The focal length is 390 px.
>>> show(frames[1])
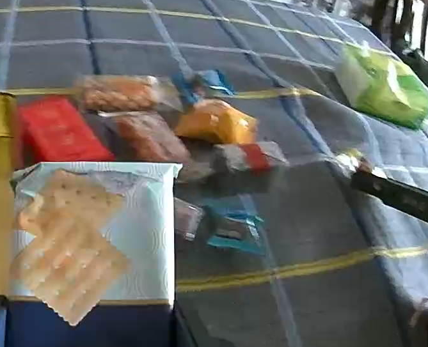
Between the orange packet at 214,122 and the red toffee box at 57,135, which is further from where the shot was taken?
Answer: Farther: the orange packet
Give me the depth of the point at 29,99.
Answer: Its depth is about 34.3 cm.
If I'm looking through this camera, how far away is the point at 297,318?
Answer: The depth is 26.7 cm.
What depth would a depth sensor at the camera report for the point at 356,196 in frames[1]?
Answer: Somewhere near 38.0 cm.
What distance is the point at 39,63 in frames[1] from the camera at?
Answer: About 39.1 cm from the camera.
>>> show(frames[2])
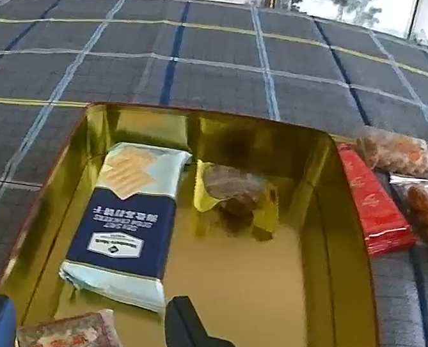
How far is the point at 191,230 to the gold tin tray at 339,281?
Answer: My estimate is 10.0 cm.
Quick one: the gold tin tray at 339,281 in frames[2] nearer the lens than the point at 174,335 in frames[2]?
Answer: no
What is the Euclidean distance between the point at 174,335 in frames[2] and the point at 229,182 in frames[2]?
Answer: Around 16.4 cm, point to point.
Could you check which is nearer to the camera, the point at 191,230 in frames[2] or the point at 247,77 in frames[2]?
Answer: The point at 191,230 in frames[2], it seems.
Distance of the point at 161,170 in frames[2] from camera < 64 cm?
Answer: yes
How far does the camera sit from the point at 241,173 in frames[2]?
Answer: 26.4 cm, roughly.
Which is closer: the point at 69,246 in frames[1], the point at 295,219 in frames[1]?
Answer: The point at 69,246 in frames[1] is closer.
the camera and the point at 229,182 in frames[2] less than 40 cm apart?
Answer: yes
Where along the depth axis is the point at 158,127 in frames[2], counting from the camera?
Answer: I'd say 27.4 cm.
